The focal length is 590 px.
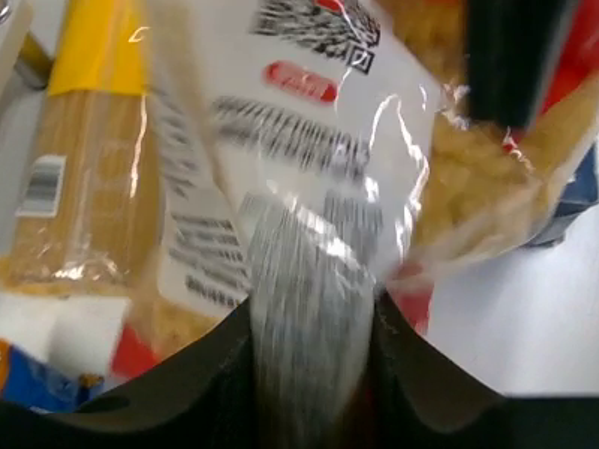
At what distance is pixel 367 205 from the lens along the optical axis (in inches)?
4.26

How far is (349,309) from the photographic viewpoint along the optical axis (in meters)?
0.106

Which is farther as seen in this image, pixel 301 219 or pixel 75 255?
pixel 75 255

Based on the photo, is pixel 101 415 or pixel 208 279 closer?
pixel 101 415

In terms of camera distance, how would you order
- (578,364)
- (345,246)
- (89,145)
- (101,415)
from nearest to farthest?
(101,415) → (345,246) → (578,364) → (89,145)

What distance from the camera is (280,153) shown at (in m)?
0.111

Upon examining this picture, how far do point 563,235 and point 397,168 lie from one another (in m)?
0.274

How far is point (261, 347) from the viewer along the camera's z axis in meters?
0.108

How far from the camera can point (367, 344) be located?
10.7cm

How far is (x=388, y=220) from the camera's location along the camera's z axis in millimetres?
110

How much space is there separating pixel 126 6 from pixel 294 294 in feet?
1.175

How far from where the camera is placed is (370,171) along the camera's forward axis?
110 mm

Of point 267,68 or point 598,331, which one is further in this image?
point 598,331

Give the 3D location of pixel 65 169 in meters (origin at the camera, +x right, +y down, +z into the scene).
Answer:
(-0.140, -0.033, 0.363)

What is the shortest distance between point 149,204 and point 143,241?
0.024 meters

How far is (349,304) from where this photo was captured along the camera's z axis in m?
0.106

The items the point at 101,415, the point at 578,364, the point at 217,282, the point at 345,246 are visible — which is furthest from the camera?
the point at 578,364

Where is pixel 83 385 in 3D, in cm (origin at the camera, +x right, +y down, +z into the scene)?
(-11.8, 8.9, 33.1)

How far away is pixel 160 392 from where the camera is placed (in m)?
0.082

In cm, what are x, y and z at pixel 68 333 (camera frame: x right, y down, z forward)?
(-13.7, 6.5, 35.9)

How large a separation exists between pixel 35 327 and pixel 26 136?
0.131 m
